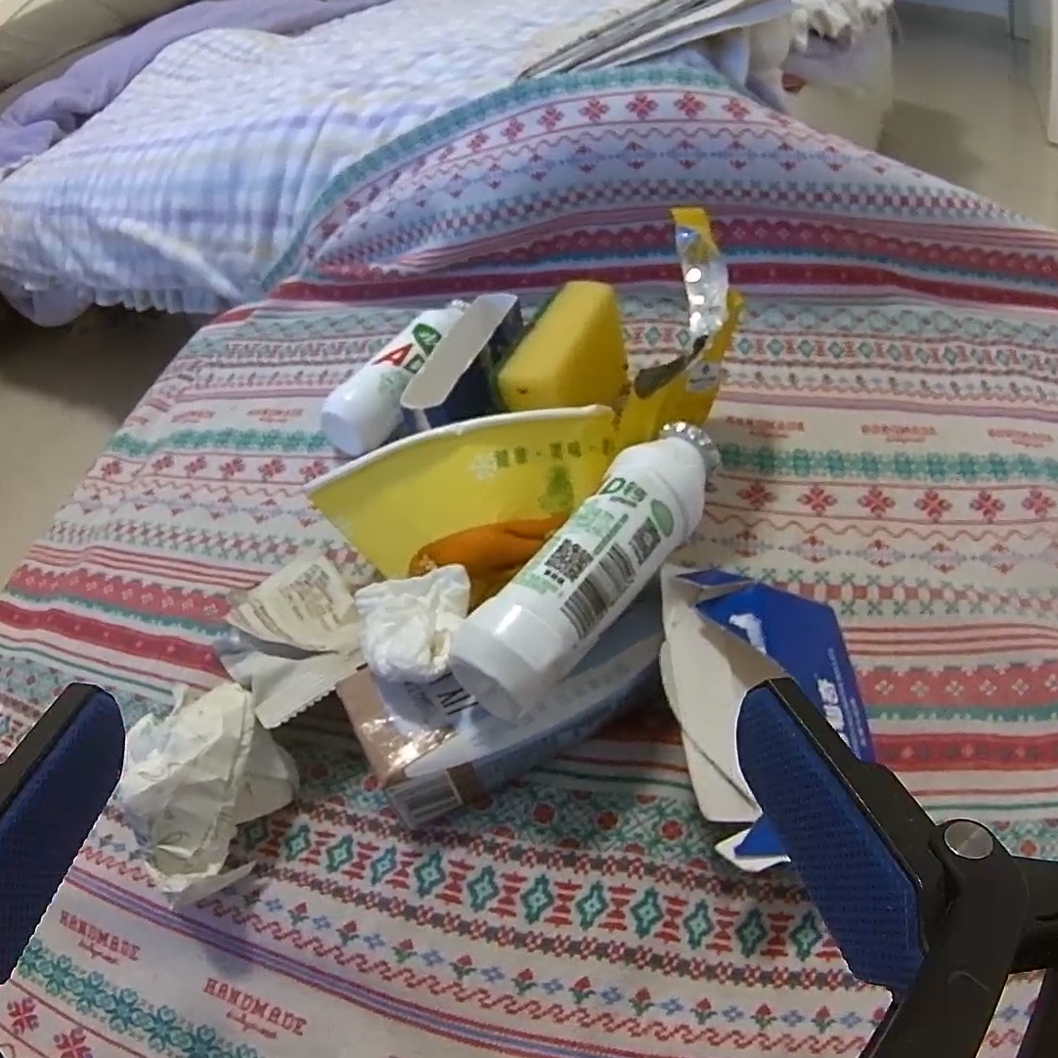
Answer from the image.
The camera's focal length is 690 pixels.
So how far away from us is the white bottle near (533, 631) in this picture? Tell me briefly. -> Looks like 182 mm.
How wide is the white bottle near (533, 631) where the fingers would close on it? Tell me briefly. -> Somewhere near 31 mm.
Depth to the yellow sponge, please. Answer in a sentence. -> It's about 298 mm away.
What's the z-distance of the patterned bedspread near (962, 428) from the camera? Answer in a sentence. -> The depth is 286 mm.
